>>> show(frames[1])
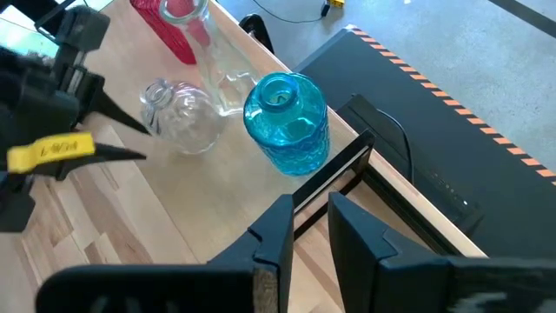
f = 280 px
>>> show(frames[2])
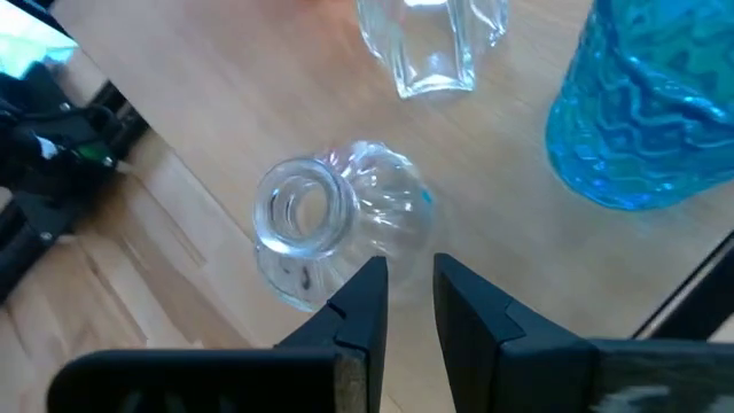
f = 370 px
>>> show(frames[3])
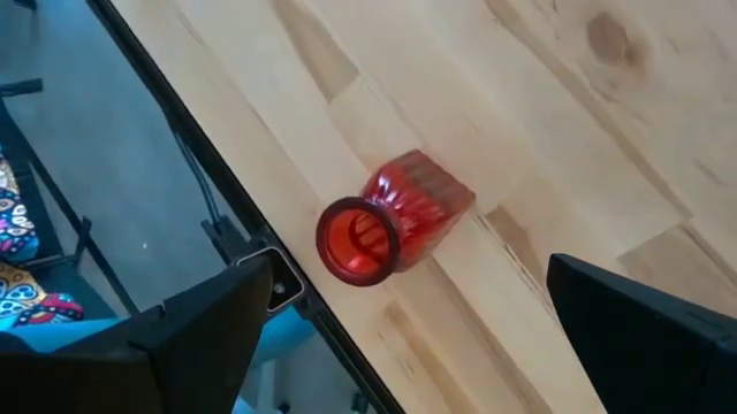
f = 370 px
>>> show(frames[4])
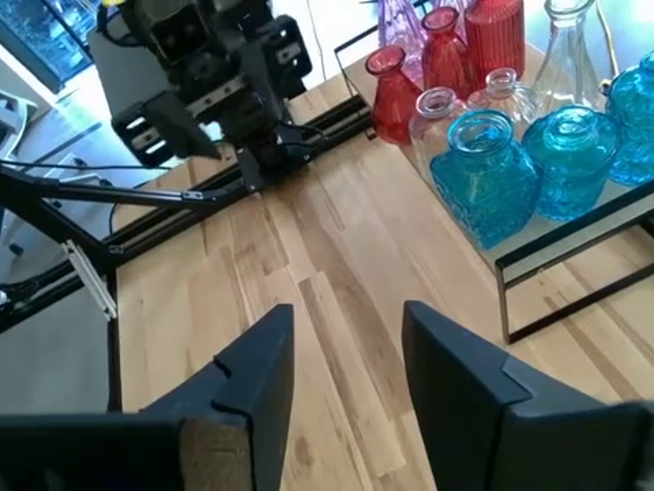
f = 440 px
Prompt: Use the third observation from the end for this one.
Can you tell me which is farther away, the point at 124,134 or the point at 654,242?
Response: The point at 124,134

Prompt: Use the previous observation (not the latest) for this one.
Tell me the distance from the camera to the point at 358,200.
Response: 14.9cm

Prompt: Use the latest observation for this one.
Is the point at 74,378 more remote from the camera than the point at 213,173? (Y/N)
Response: Y

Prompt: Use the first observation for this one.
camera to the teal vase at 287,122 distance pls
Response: 19.5cm

